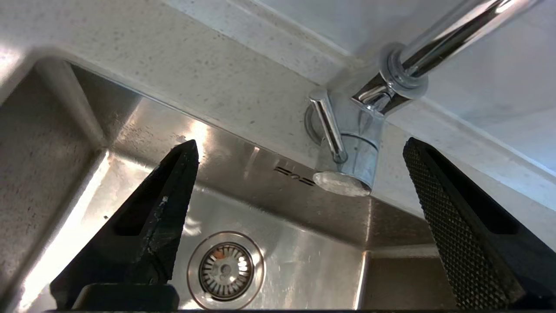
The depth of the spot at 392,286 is 0.426 meters.
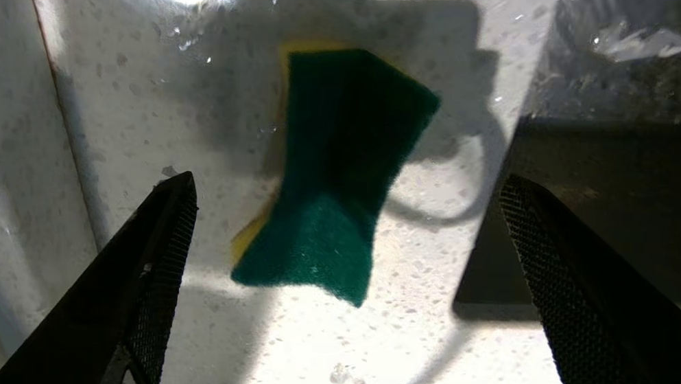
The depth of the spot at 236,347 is 0.226 meters.
